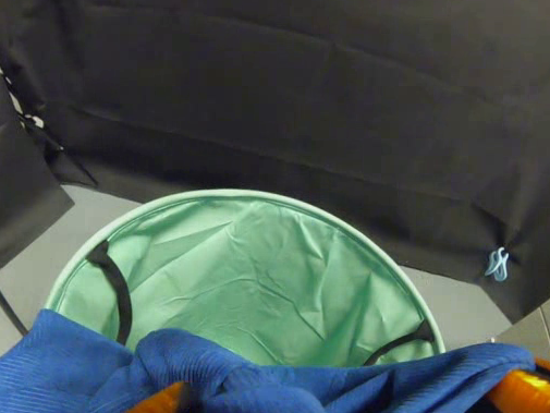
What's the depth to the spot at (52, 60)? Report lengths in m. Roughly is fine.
0.63 m
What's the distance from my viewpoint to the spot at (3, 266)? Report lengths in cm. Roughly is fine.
66 cm
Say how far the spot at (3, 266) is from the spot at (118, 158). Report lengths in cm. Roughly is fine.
45 cm
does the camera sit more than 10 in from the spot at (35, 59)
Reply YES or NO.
YES
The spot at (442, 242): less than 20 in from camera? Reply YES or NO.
NO
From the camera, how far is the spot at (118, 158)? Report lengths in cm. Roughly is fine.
86 cm
